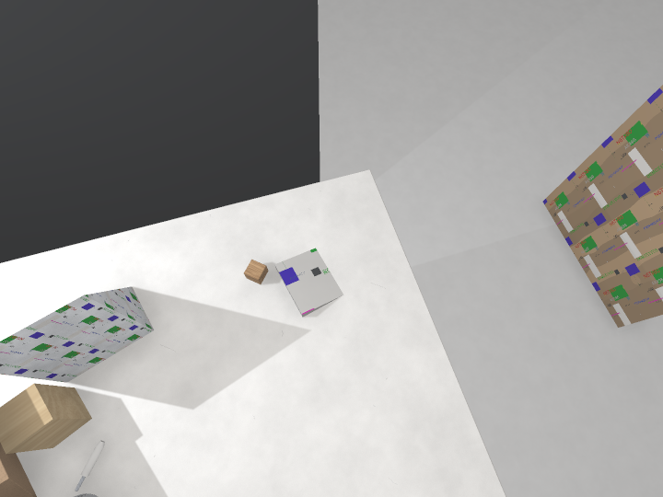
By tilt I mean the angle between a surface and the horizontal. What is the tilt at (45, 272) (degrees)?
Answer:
0
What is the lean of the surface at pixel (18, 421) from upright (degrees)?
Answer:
90
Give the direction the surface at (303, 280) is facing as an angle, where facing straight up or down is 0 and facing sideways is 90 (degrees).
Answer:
13
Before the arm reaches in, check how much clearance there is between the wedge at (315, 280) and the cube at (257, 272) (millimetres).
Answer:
12
